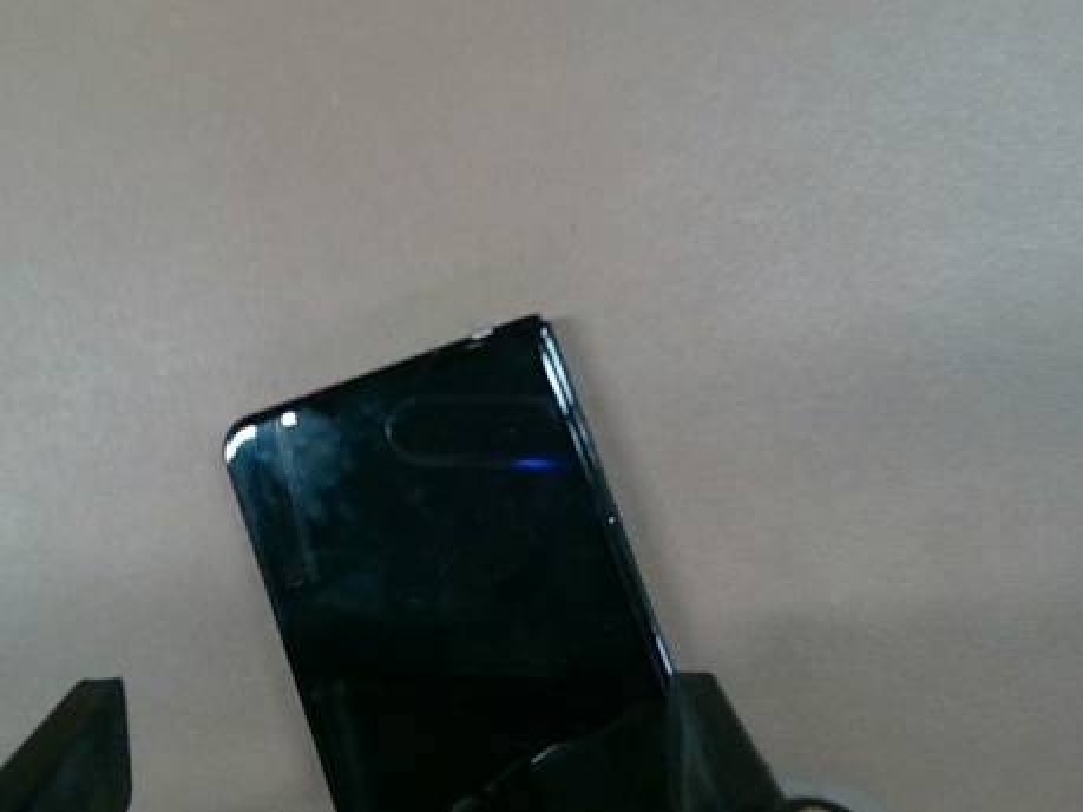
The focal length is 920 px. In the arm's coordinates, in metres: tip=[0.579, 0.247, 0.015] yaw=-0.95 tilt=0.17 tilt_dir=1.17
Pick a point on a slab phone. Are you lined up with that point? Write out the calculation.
Slab phone: pixel (442, 586)
Going straight down, the gripper lands at: (413, 671)
Gap right in the picture ≈ 0.006 m
Gap up in the picture ≈ 0.017 m
Picture right, in the arm's axes = (cos(yaw), sin(yaw)) = (cos(-0.95), sin(-0.95)) = (0.582, -0.813)
Picture up, in the arm's axes = (-sin(yaw), cos(yaw)) = (0.813, 0.582)
Move = gap right × picture right + gap up × picture up = 0.006 × (0.582, -0.813) + 0.017 × (0.813, 0.582) = (0.017, 0.005) m
Goal = tip + move = (0.579, 0.247) + (0.017, 0.005) = (0.596, 0.252) m
Distance to move = √(0.017² + 0.005²) = 0.018 m
Lined up (within 0.02 m)? 0.018 < 0.02, so yes
